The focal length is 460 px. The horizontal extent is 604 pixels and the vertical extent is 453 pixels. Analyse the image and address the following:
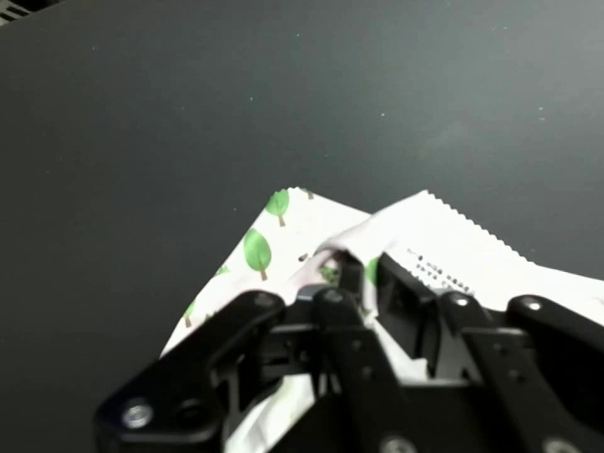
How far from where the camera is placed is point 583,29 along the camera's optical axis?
0.215m

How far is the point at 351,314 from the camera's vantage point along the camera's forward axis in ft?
0.395

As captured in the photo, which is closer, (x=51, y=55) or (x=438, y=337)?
(x=438, y=337)

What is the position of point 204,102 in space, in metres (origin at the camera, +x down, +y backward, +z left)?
(-0.063, -0.233, 0.049)

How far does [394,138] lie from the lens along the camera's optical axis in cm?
21.7

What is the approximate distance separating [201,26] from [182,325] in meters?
0.154

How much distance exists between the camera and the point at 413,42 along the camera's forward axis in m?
0.224

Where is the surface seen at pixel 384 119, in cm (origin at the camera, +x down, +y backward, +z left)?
(-5.1, -21.9, -3.8)

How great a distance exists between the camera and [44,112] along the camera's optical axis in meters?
0.245

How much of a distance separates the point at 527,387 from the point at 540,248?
0.417 feet

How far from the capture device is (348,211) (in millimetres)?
215

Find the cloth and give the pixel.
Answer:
(470, 252)

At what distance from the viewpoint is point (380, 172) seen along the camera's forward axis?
215mm

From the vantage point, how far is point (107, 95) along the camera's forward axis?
0.793 feet

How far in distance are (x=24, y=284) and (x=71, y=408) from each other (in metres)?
0.067

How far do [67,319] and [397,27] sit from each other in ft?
0.707

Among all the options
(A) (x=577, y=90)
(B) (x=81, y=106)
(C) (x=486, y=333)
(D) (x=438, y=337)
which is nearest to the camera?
(C) (x=486, y=333)

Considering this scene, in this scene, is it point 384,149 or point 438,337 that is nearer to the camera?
point 438,337
